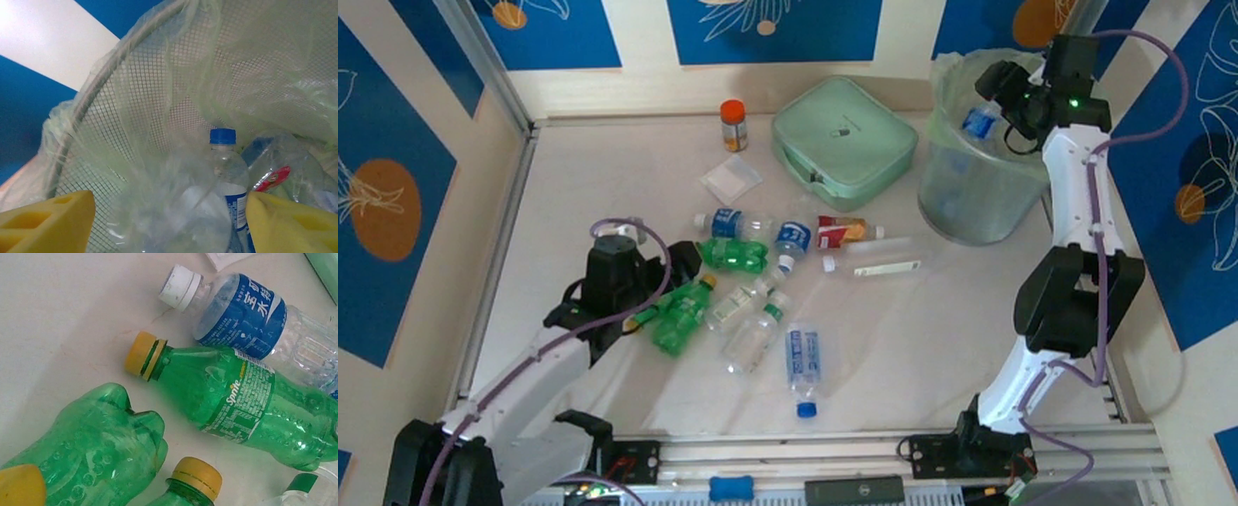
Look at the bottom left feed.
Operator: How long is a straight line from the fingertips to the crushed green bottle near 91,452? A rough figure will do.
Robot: About 7 cm
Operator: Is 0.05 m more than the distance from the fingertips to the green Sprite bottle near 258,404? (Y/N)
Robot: N
